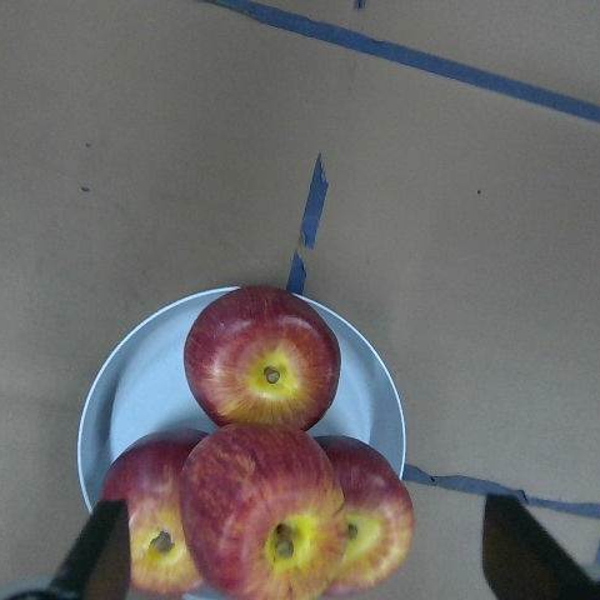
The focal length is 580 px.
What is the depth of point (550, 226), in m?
0.349
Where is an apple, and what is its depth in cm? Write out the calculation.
Pixel: (261, 496)
Edges: (181, 511), (343, 511)
Size in pixels = 343 - 181 = 162 px
Real size ≈ 6.3 cm
Depth = focal length * real size / size in pixels = 580 * 6.3 / 162 = 22.6 cm
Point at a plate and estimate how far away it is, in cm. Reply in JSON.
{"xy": [139, 396], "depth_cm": 32.9}
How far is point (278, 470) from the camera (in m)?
0.216
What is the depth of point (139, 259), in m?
0.327
